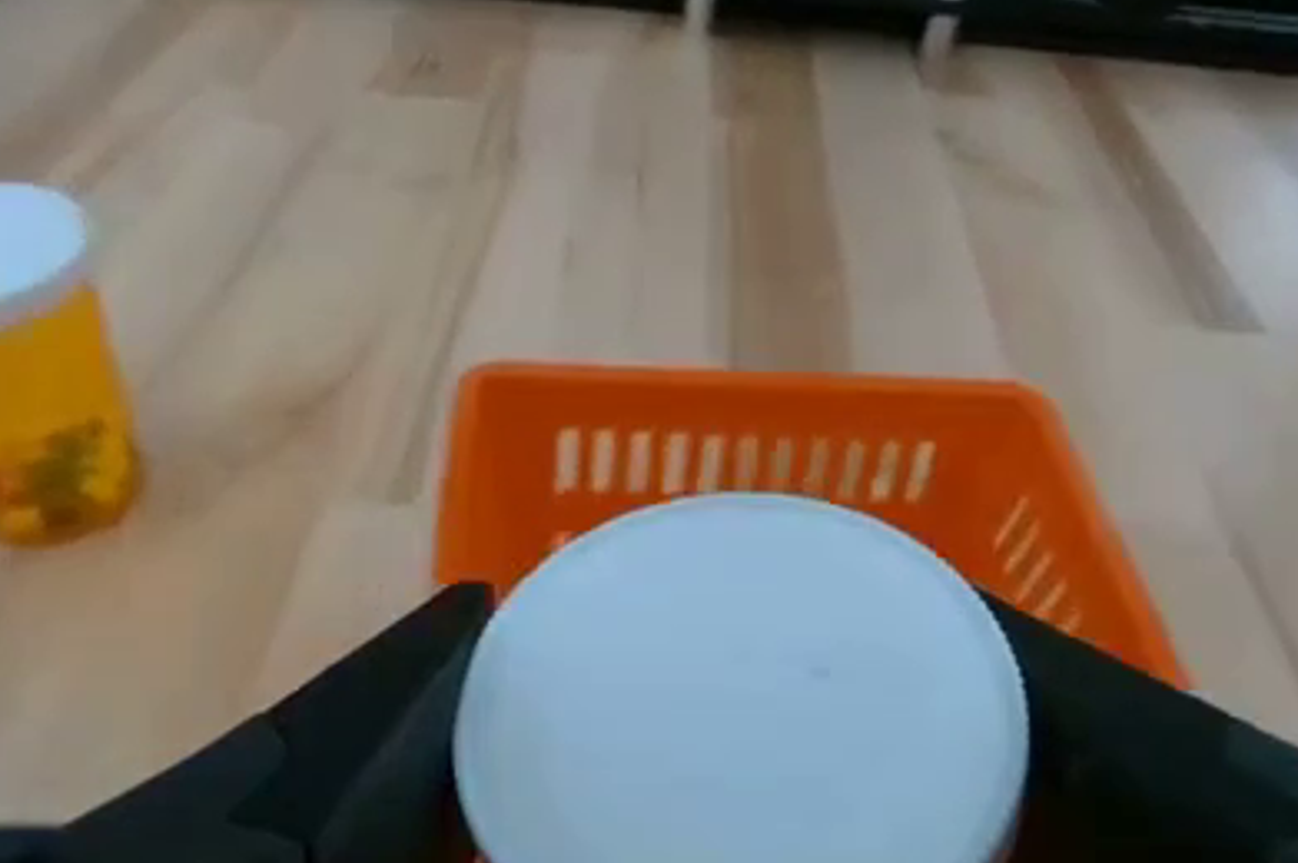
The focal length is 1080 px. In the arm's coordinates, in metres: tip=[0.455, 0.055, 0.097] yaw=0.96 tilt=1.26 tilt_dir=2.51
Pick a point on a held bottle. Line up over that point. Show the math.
Held bottle: pixel (745, 755)
Where the gripper would land: (724, 634)
Offset right in the picture ≈ -0.002 m
Offset up in the picture ≈ -0.026 m
Picture right, in the arm's axes = (cos(yaw), sin(yaw)) = (cos(0.96), sin(0.96)) = (0.574, 0.819)
Picture up, in the arm's axes = (-sin(yaw), cos(yaw)) = (-0.819, 0.574)
Move = offset right * picture right + offset up * picture up = -0.002 * (0.574, 0.819) + (-0.026) * (-0.819, 0.574) = (0.020, -0.017) m
Target = tip + move = (0.455, 0.055) + (0.020, -0.017) = (0.475, 0.038) m
Length of the move = sqrt(0.020^2 + (-0.017)^2) = 0.026 m
Already lined up (within 0.02 m)? 0.026 >= 0.02, so no
